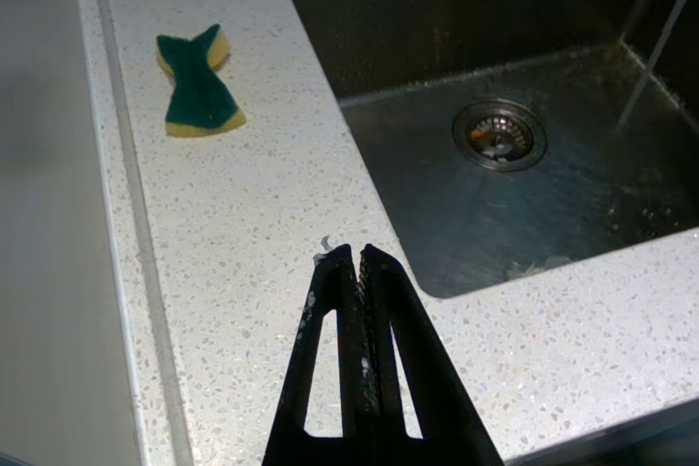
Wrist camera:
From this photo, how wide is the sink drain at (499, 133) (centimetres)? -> approx. 11.0 centimetres
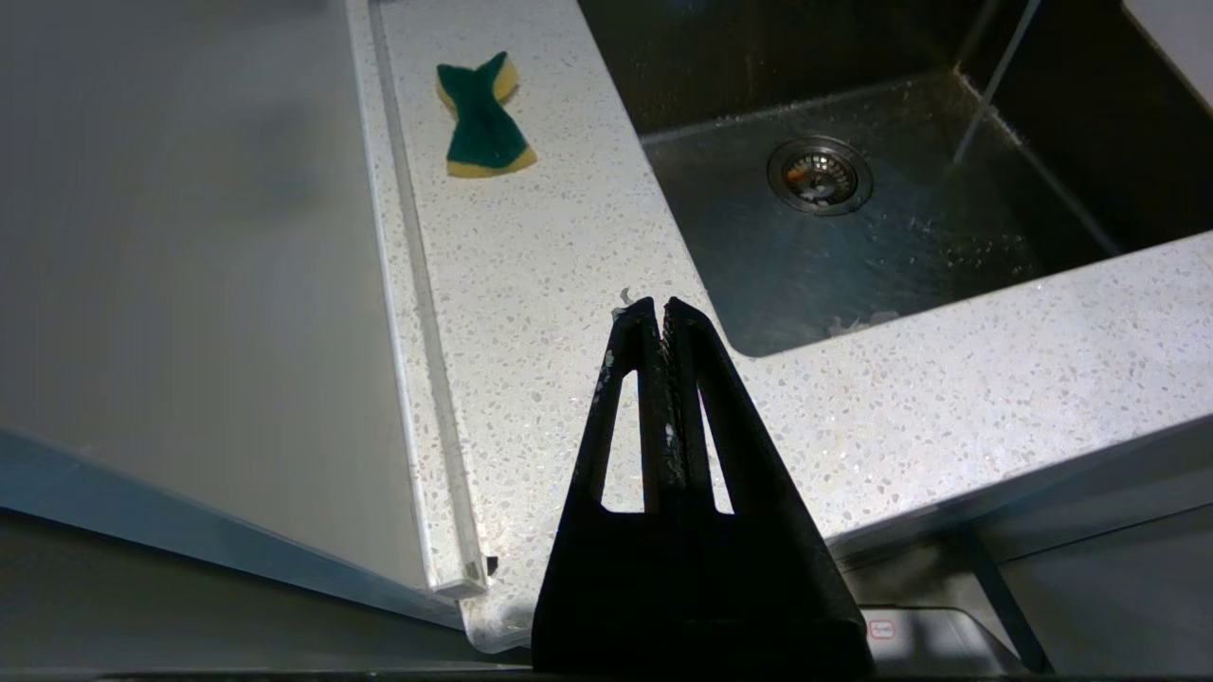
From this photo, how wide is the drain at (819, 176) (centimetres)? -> approx. 11.1 centimetres
